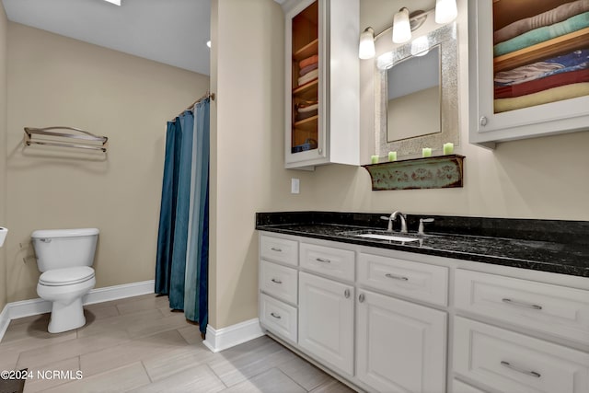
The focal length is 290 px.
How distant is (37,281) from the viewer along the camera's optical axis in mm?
2527

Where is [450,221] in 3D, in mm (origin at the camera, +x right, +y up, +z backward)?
(896, -143, -1641)

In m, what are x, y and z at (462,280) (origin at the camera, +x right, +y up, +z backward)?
(0.63, -0.31, -1.07)

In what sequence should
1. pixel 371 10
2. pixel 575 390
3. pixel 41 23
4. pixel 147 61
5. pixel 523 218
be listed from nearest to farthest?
pixel 575 390 → pixel 523 218 → pixel 371 10 → pixel 41 23 → pixel 147 61

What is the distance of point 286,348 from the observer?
1.95m

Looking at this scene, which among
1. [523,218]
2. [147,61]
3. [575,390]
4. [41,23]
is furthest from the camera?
[147,61]

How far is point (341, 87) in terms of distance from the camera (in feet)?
6.58

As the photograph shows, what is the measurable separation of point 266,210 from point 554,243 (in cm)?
167

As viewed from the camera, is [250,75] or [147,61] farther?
[147,61]

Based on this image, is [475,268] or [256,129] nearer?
[475,268]

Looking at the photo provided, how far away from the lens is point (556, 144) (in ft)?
4.30

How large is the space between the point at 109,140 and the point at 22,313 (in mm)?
1687

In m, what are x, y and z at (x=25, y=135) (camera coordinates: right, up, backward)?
(-2.33, 0.52, -2.47)

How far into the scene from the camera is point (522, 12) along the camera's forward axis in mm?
1238

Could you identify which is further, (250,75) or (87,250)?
(87,250)

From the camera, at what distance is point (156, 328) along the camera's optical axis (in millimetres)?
2254

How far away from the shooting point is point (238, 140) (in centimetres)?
207

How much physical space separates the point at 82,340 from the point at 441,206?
8.57ft

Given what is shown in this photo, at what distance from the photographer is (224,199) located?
199cm

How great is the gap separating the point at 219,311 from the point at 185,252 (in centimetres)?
85

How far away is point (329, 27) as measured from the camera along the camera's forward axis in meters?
1.94

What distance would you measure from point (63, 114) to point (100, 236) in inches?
46.6

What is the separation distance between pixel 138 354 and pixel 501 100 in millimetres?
2498
